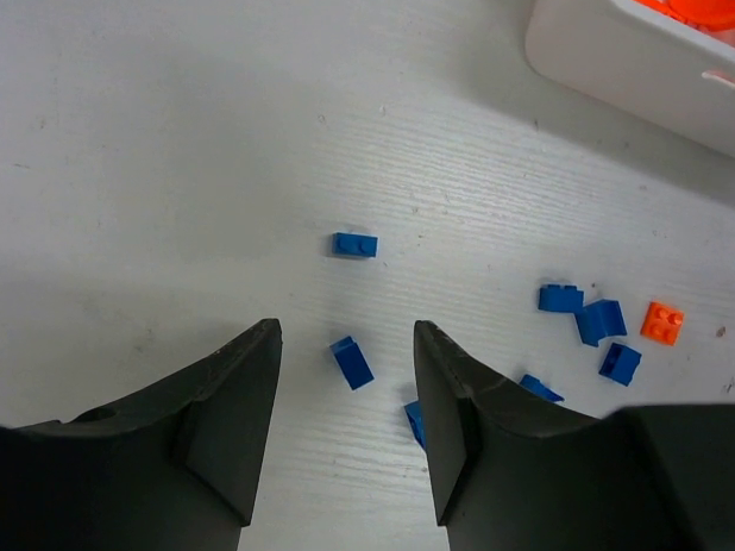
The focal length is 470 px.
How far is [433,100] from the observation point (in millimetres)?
187

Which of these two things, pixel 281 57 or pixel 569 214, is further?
pixel 569 214

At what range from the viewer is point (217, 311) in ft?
0.58

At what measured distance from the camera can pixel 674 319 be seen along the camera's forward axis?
20.4cm

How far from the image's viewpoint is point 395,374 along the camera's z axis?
0.19 m

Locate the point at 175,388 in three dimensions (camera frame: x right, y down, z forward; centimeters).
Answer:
(-3.7, 2.2, 8.9)

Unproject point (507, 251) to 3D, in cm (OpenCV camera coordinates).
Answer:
(5.9, -1.0, 19.5)

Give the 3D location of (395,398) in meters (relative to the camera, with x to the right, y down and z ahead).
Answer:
(0.011, 0.050, 0.189)

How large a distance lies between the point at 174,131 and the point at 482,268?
5.14 inches

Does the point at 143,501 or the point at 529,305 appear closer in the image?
the point at 143,501

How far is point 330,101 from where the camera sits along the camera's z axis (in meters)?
0.18

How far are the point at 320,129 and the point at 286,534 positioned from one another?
160mm

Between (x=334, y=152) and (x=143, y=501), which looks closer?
(x=143, y=501)

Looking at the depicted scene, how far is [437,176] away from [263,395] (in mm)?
112

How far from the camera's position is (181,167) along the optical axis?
0.17 m

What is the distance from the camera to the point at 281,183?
0.585 feet

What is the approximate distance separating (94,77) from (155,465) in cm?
15.8

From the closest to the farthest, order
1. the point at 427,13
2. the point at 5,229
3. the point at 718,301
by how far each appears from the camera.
1. the point at 5,229
2. the point at 427,13
3. the point at 718,301

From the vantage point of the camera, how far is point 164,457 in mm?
65

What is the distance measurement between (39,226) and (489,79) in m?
0.18

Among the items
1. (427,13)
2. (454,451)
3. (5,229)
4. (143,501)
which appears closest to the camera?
(143,501)

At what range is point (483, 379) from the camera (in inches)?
3.69
